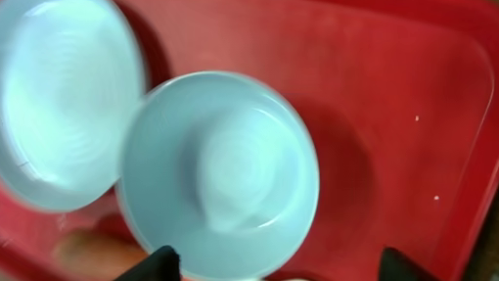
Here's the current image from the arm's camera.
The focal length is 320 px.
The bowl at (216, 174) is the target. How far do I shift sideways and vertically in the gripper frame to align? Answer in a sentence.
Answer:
Move 4.4cm left and 4.1cm down.
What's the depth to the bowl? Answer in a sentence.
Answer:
It's roughly 22.4cm from the lens.
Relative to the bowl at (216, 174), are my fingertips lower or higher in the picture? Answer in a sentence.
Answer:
In the picture, the fingertips appear lower than the bowl at (216, 174).
